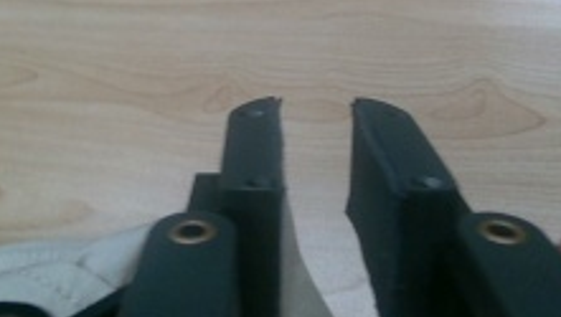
farther from lens, the surface at (483,115) or the surface at (62,135):
surface at (62,135)
farther from lens, the surface at (354,34) or the surface at (196,249):
surface at (354,34)
farther from lens, the surface at (214,72) or the surface at (465,153):
surface at (214,72)
Distance (the surface at (465,153), the surface at (201,3)) (meters):
0.147
the surface at (201,3) camera range (meters):
0.267
line length the surface at (214,72) to the surface at (196,249) (meters):
0.182
